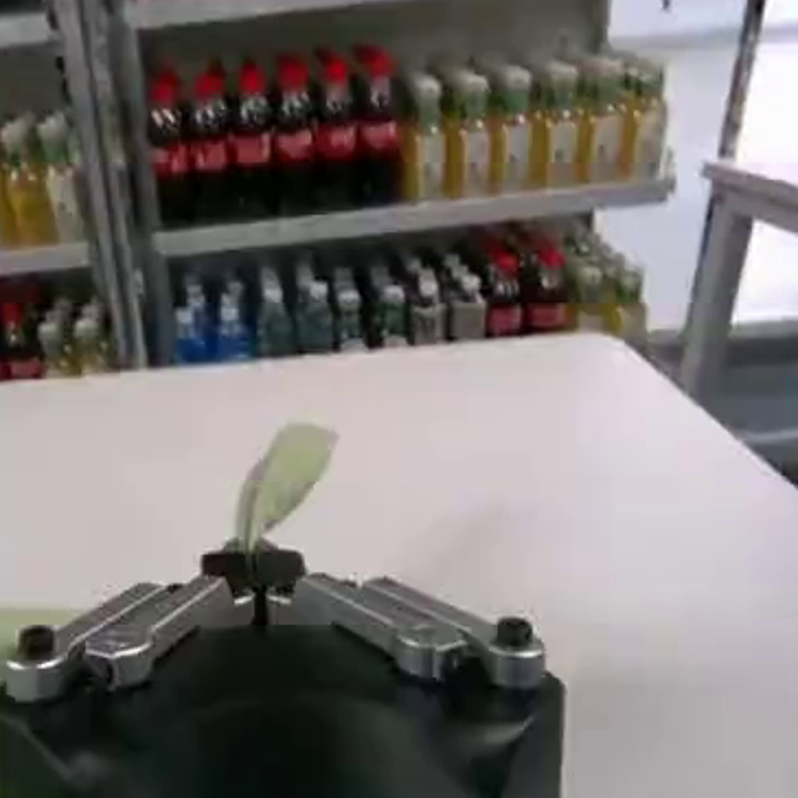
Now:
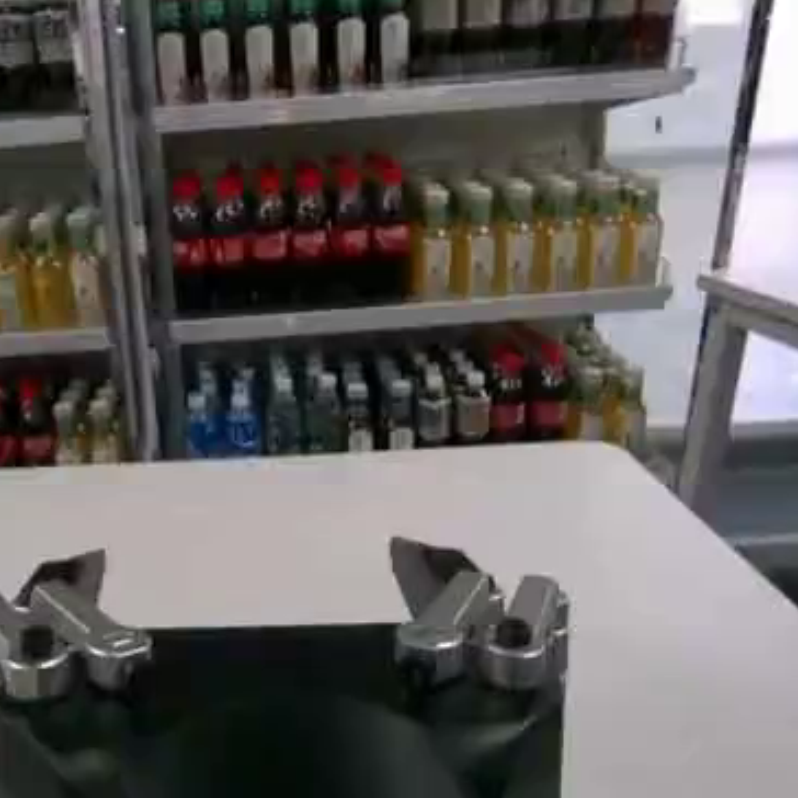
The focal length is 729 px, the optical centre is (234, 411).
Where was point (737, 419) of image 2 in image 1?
[738, 316]
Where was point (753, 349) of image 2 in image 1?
[758, 241]
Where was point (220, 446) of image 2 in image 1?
[211, 359]
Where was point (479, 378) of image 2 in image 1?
[474, 282]
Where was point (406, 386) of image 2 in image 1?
[399, 293]
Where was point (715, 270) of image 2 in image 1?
[722, 157]
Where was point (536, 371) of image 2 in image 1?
[532, 273]
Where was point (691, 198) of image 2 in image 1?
[698, 83]
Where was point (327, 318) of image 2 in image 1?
[317, 225]
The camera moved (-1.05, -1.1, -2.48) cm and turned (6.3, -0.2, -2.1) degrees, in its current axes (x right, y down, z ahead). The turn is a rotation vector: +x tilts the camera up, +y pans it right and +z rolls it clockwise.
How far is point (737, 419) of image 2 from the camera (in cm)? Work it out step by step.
Same point in image 1: (738, 316)
Lens distortion: small
Corrected for the turn = (738, 316) rotated by (-6.3, 0.2, 2.1) degrees = (740, 415)
Disparity in y = 415 − 419 = -4 px, too small to triangulate
Depth by eye ≈ 206.3 cm
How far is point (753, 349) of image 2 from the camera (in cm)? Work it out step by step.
Same point in image 1: (758, 241)
Lens distortion: small
Corrected for the turn = (758, 241) rotated by (-6.3, 0.2, 2.1) degrees = (757, 342)
Disparity in y = 342 − 349 = -7 px, too small to triangulate
Depth by eye ≈ 198.6 cm
